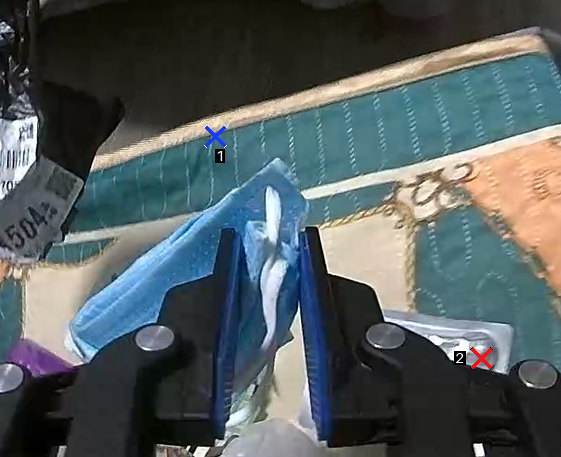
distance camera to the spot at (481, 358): 22.1 cm
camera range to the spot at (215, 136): 32.4 cm
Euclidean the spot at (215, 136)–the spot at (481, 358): 21.8 cm
